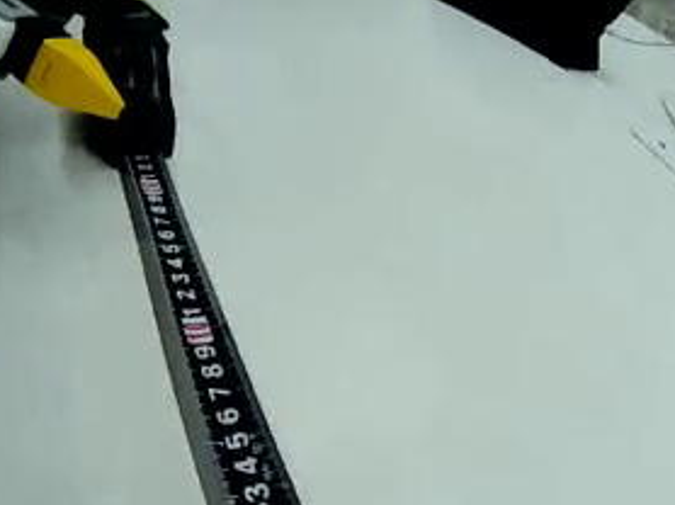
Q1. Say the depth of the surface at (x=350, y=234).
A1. about 259 mm

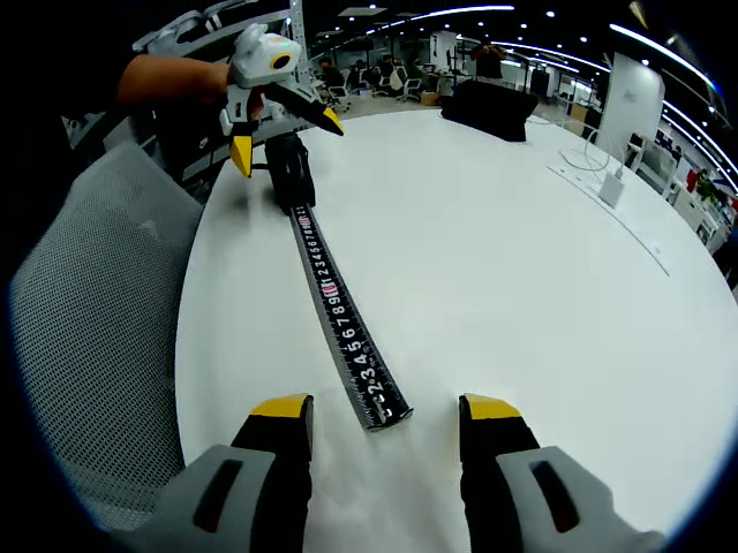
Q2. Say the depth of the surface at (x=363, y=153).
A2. about 365 mm

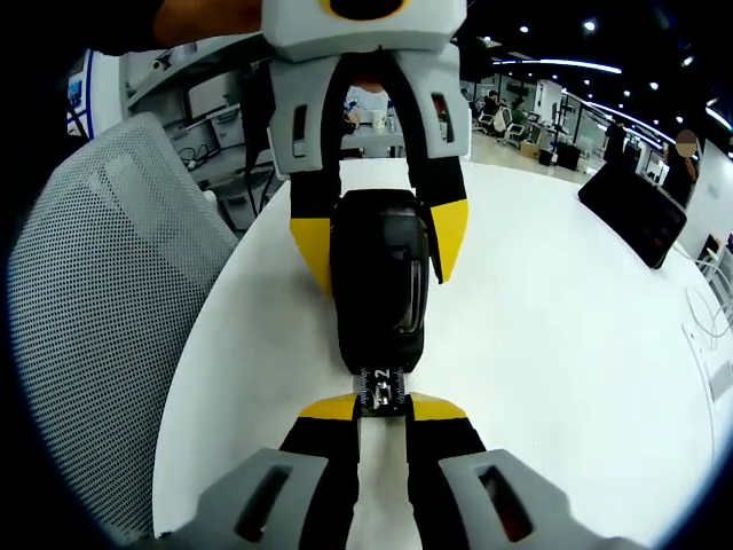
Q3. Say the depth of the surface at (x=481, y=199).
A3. about 299 mm

